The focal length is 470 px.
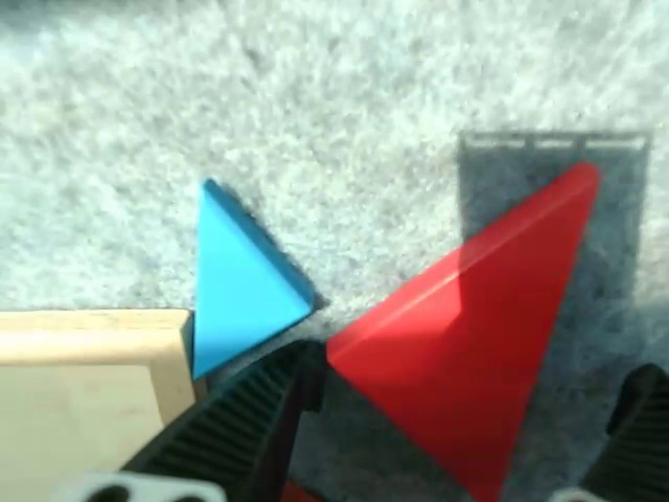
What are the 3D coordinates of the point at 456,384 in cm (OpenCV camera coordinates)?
(2.6, 3.1, 11.1)

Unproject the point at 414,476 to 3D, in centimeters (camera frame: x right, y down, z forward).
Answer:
(1.9, 6.4, 13.5)

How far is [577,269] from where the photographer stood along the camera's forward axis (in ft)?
0.348

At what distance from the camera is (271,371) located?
103mm

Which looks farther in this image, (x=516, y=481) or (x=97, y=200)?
(x=516, y=481)

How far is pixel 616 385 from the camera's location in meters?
0.121

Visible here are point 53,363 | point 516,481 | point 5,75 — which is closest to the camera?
point 5,75

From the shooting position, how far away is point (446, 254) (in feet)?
0.344

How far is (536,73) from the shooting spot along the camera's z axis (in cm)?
8.8

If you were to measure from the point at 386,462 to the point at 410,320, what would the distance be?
0.175 ft

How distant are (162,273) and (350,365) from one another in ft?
0.157

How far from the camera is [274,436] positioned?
3.52 inches

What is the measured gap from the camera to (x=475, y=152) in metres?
0.095

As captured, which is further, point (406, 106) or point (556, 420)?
point (556, 420)

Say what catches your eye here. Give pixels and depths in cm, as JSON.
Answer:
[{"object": "big red triangle", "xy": [471, 357], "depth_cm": 10.7}, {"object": "small light blue triangle", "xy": [240, 282], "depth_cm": 9.8}]

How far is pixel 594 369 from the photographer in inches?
4.66

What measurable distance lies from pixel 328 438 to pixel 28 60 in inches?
4.37

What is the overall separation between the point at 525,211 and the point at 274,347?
6.6 cm
